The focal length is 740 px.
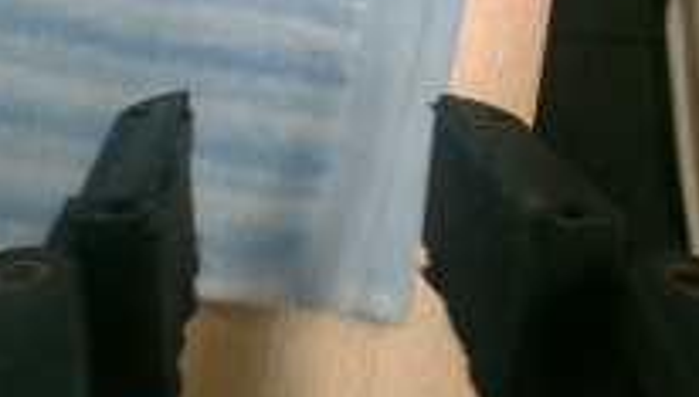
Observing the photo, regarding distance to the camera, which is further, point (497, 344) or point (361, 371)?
point (361, 371)

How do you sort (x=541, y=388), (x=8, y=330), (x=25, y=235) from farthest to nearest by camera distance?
(x=25, y=235) → (x=541, y=388) → (x=8, y=330)

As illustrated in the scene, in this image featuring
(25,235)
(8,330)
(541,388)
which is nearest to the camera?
(8,330)

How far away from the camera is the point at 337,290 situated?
0.556 ft

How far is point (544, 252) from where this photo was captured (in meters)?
0.078

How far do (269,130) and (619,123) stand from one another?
85 mm

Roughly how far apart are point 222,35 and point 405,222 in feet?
0.195

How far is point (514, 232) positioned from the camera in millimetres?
82

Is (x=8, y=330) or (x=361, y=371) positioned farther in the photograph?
(x=361, y=371)

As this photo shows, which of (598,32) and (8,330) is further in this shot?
(598,32)

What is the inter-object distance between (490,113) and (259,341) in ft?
0.292

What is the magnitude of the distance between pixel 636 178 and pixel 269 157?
0.089 meters

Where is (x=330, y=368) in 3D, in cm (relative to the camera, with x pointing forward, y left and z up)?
(17.1, 0.5, -3.8)

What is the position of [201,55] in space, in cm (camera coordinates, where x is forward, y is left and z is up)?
(16.4, 3.4, 3.3)

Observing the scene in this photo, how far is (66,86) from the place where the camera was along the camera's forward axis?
0.160 m

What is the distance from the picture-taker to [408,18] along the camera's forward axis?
0.552ft

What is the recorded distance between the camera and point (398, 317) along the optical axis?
17.2 centimetres

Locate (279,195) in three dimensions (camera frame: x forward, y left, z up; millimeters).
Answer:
(166, 16, 1)

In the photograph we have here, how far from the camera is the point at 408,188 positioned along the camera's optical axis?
0.560 ft

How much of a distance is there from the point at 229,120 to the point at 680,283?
4.27 inches

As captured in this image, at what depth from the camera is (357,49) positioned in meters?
0.167

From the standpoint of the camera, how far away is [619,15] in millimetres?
187

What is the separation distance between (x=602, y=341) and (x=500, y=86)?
0.100m
